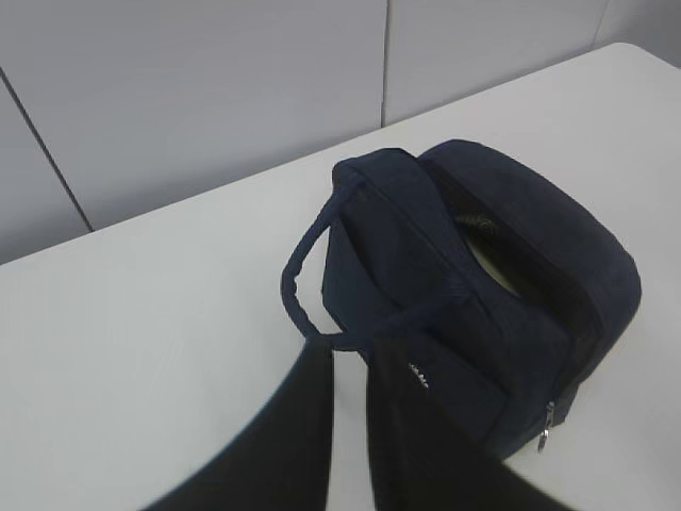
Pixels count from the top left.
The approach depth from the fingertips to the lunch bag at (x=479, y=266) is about 18 centimetres.
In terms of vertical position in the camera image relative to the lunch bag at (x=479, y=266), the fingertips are further down.
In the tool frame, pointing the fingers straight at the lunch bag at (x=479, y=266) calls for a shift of 8 centimetres to the right and 5 centimetres down.
